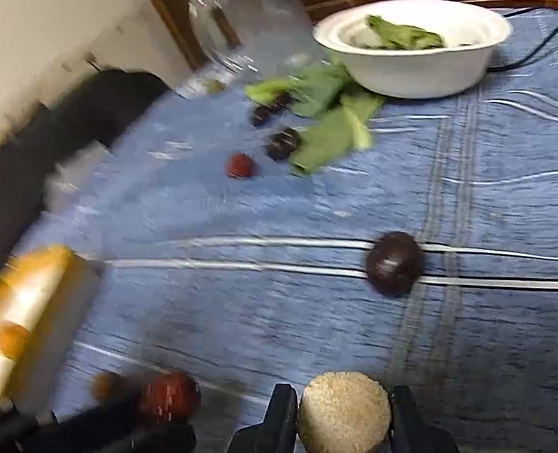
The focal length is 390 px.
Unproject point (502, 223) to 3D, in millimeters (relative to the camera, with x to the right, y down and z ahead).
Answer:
(104, -5, 160)

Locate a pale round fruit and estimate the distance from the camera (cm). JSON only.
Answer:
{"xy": [344, 418], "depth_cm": 9.7}

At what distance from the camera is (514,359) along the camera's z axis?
0.377 feet

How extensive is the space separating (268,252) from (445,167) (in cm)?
11.2

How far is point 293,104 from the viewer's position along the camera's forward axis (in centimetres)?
35.2

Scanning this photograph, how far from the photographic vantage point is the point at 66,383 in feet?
0.743

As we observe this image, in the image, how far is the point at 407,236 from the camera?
0.157 metres

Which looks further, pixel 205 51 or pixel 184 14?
pixel 184 14

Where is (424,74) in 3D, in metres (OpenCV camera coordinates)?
(0.095, -0.109, 0.240)

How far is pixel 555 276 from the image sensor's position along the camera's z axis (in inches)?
5.02

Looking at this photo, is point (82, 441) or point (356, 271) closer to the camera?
point (82, 441)

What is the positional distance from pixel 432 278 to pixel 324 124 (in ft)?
0.577

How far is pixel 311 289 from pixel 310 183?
0.275 ft

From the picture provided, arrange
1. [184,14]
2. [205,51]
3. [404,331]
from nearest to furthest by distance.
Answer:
[404,331] < [205,51] < [184,14]

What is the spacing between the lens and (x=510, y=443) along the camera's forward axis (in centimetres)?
9.5

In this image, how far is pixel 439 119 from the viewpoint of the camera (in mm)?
244

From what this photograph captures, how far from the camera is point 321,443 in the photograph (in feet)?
0.319

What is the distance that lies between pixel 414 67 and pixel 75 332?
30.4cm
